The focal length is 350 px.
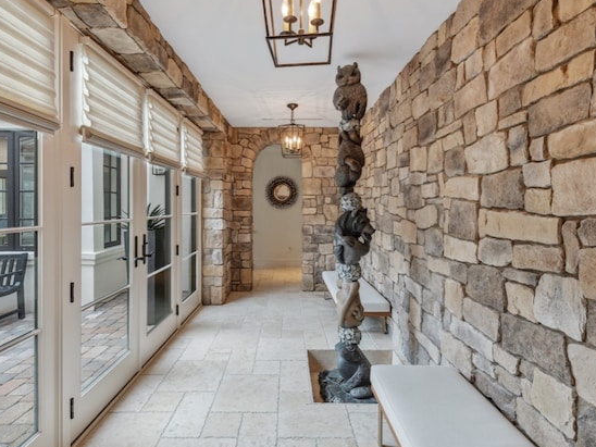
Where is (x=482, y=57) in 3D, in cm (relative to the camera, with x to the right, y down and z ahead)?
(93, -84, 174)

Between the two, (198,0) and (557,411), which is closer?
(557,411)

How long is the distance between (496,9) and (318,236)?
3892 mm

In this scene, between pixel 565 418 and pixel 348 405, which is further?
pixel 348 405

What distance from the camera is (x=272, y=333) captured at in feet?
11.8

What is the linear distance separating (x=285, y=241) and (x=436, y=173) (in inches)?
214

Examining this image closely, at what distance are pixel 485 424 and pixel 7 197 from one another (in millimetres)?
2255

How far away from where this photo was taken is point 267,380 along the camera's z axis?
2.64 m

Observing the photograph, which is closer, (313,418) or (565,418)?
(565,418)

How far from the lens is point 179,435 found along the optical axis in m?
2.00

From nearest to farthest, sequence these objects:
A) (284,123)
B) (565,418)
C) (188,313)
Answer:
1. (565,418)
2. (188,313)
3. (284,123)

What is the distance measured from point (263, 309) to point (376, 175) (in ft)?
7.05

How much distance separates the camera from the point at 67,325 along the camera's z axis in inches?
72.7

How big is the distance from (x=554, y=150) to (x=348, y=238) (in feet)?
4.71

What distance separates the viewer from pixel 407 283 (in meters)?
2.87

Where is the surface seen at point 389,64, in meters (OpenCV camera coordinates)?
(0.76, -1.33, 2.86)

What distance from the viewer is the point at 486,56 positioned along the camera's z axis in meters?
1.70

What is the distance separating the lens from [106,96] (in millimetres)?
2128

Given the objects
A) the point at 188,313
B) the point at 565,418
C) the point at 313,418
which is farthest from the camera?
the point at 188,313

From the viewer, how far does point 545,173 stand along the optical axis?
1.32m

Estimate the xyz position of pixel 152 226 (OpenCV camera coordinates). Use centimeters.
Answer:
(-134, 3, 317)

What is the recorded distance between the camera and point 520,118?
4.78 ft

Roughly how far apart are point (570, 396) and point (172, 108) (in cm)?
350
